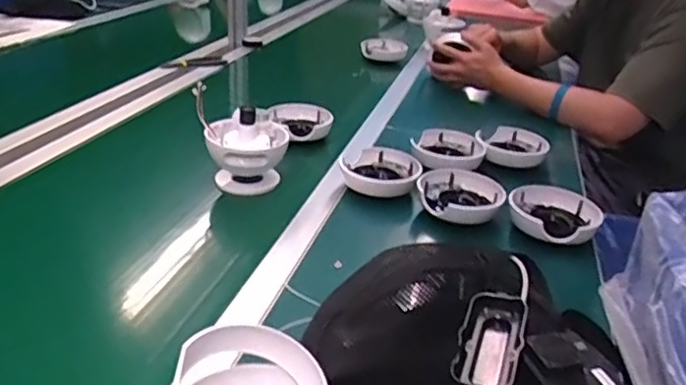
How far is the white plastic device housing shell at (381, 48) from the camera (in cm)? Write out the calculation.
Opposite edges: (360, 47), (408, 50)
Physical size ≈ 12.8 cm
Size in pixels = sqrt((408 - 360)^2 + (50 - 47)^2) = 48 px
Focal length ≈ 600 px
Depth = focal length * physical size / size in pixels = 600 * 12.8 / 48 = 160.0 cm
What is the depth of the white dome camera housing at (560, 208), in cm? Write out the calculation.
Opposite edges: (507, 198), (603, 221)
Physical size ≈ 13.1 cm
Size in pixels = sqrt((603 - 507)^2 + (221 - 198)^2) = 99 px
Depth = focal length * physical size / size in pixels = 600 * 13.1 / 99 = 79.4 cm
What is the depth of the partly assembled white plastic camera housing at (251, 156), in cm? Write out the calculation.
Opposite edges: (246, 106), (246, 195)
Physical size ≈ 12.5 cm
Size in pixels = 195 - 106 = 89 px
Depth = focal length * physical size / size in pixels = 600 * 12.5 / 89 = 84.3 cm
